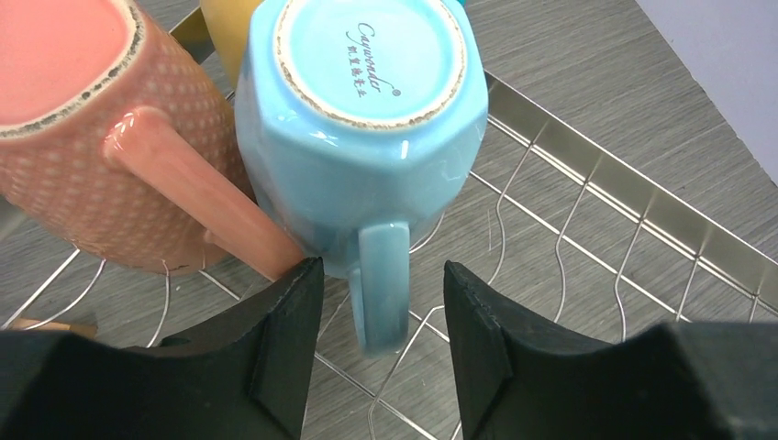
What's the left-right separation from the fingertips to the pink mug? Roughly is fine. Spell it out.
seven centimetres to the left
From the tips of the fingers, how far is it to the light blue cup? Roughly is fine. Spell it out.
seven centimetres
